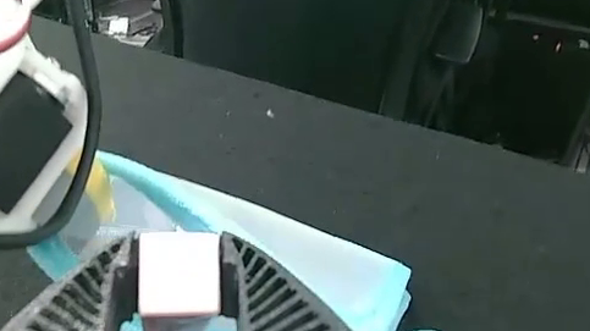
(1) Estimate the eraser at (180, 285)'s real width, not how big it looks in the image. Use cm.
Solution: 2 cm
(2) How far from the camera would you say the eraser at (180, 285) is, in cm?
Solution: 12 cm
